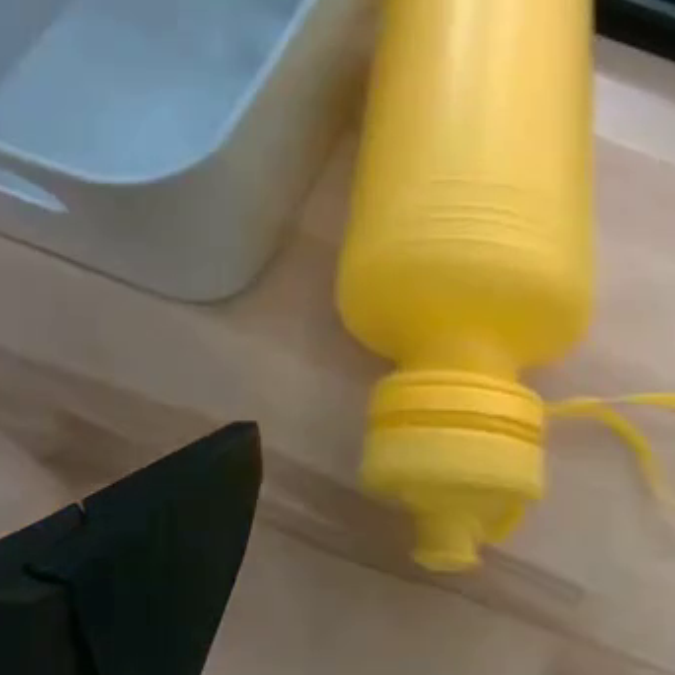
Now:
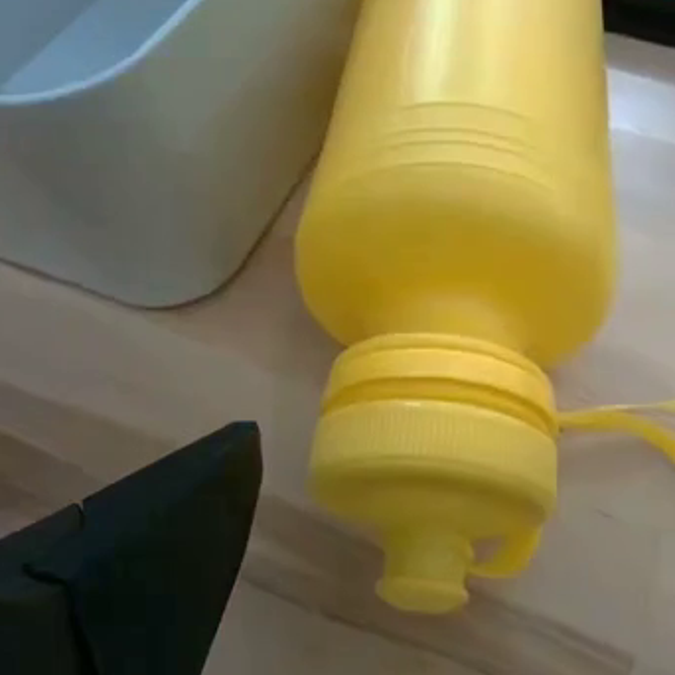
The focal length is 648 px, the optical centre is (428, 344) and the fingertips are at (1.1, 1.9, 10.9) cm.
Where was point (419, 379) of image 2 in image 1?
[445, 412]
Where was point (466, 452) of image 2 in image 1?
[483, 467]
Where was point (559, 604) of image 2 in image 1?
[532, 551]
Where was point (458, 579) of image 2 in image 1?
[471, 548]
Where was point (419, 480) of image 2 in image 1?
[446, 484]
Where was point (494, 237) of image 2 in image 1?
[503, 297]
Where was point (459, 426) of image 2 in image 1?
[475, 448]
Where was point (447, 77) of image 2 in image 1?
[463, 155]
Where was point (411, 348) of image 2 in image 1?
[438, 385]
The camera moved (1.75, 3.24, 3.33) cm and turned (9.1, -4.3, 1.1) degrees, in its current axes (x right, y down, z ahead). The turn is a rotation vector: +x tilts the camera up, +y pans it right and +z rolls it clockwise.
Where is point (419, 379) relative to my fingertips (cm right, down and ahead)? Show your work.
In image 1: (445, 412)
Lens distortion: small
Without the rotation = (445, 412) rotated by (-9.1, 4.3, -1.1) degrees = (498, 519)
Parallax in y = 519 − 379 = 140 px
Pixels from centre = 519 − 344 = 175 px
Depth = (focal length × move down − pixels from centre × move ahead) ÷ parallax = (648 × 3.24 − 175 × 3.33) ÷ 140 = (2099.52 − 582.75) ÷ 140 = 1516.77 ÷ 140 = 10.8 cm
Right of the camera = (x − centre x) × depth ÷ focal length = (419 − 428) × 10.8 ÷ 648 = -0.1 cm
Down from the camera = (y − centre y) × depth ÷ focal length = (379 − 344) × 10.8 ÷ 648 = 0.6 cm
Offset = (right, down, depth) − fingertips = (-0.1, 0.6, 10.8) − (1.1, 1.9, 10.9) = (-1.2, -1.3, -0.1) cm
Between the fingers? maybe
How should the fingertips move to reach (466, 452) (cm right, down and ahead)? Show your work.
In image 1: (483, 467)
Lens distortion: small
Without the rotation = (483, 467) rotated by (-9.1, 4.3, -1.1) degrees = (540, 578)
Parallax in y = 578 − 452 = 126 px
Pixels from centre = 578 − 344 = 234 px
Depth = (focal length × move down − pixels from centre × move ahead) ÷ parallax = (648 × 3.24 − 234 × 3.33) ÷ 126 = (2099.52 − 779.22) ÷ 126 = 1320.3 ÷ 126 = 10.5 cm
Right of the camera = (x − centre x) × depth ÷ focal length = (466 − 428) × 10.5 ÷ 648 = 0.6 cm
Down from the camera = (y − centre y) × depth ÷ focal length = (452 − 344) × 10.5 ÷ 648 = 1.8 cm
Offset = (right, down, depth) − fingertips = (0.6, 1.8, 10.5) − (1.1, 1.9, 10.9) = (-0.5, -0.1, -0.4) cm
Between the fingers? yes
